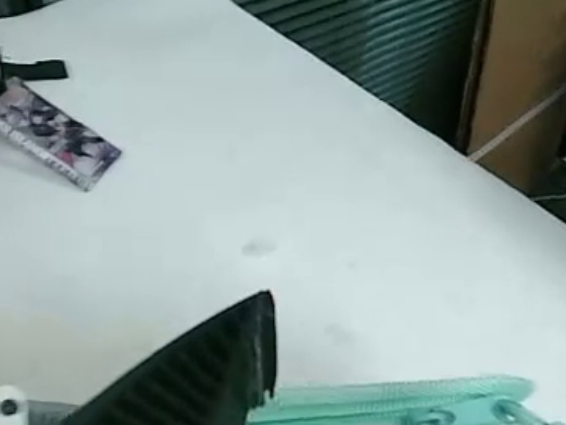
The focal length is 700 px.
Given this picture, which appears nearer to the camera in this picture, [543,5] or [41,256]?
[41,256]

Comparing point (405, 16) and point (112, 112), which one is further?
point (405, 16)

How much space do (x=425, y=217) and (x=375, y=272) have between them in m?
0.068

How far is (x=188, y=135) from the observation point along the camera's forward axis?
561mm

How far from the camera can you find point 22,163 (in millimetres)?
528

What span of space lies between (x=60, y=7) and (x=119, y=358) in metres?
0.398

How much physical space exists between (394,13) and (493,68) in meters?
0.187

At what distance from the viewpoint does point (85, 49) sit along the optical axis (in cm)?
63.4

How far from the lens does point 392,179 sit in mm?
539

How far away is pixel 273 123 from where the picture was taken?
578mm

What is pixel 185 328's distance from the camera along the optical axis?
437 mm

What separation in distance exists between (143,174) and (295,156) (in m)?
0.116

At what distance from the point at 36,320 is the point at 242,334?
35.0 centimetres

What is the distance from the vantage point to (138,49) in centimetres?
64.0

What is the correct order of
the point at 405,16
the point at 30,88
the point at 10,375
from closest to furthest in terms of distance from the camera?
the point at 10,375
the point at 30,88
the point at 405,16

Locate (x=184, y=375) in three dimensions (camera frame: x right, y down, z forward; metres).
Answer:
(-0.015, 0.024, 0.107)

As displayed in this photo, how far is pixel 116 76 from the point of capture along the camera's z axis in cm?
61.0

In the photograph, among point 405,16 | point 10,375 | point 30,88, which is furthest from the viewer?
point 405,16

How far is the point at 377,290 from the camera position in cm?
46.5

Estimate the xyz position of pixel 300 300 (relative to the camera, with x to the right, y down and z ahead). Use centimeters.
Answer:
(1.1, 5.7, 45.6)

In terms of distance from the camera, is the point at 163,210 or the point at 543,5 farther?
the point at 543,5

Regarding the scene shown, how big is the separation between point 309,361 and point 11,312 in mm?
181

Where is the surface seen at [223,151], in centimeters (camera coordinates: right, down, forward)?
(-4.6, -4.8, 55.1)
